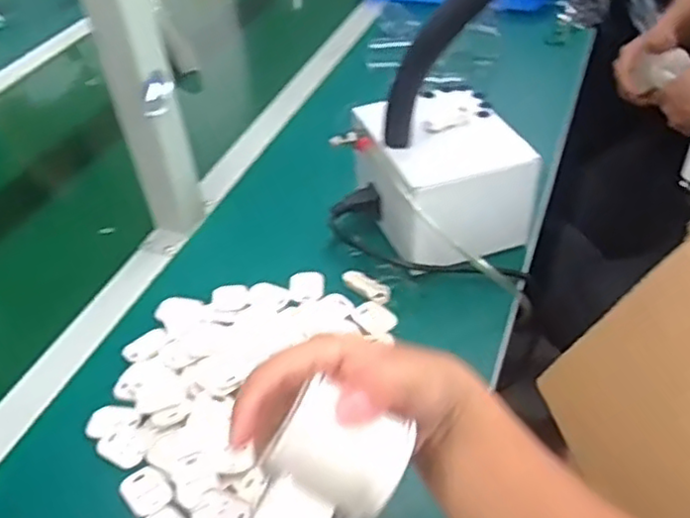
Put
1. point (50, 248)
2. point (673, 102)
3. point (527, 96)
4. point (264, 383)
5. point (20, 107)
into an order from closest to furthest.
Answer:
point (264, 383), point (673, 102), point (527, 96), point (50, 248), point (20, 107)

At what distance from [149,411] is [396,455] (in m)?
0.29

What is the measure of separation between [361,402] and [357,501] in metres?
0.05

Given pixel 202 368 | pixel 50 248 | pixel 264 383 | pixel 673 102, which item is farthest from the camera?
pixel 50 248

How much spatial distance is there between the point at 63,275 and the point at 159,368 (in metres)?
0.63

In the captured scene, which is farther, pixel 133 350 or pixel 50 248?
pixel 50 248

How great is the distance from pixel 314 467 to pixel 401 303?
35.0cm

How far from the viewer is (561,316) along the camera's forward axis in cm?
78.2

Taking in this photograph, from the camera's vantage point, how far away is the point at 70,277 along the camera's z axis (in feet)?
3.67

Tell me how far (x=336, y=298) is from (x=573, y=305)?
1.049ft

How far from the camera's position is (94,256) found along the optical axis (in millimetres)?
1132

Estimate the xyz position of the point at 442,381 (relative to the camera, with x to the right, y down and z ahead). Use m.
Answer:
(0.052, 0.066, 0.345)

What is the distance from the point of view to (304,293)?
0.64m

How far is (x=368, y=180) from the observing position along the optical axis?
70.6cm

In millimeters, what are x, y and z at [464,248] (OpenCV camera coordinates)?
(106, -8, 587)

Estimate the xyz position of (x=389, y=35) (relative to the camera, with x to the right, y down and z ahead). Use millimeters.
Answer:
(69, -326, 1036)

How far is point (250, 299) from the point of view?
0.64m

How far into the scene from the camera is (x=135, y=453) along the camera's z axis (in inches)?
19.99

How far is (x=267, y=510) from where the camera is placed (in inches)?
11.98

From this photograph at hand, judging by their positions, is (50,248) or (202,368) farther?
(50,248)

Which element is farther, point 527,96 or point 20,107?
point 20,107

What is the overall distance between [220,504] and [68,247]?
0.76m

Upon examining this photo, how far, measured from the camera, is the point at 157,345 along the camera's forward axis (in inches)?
23.42
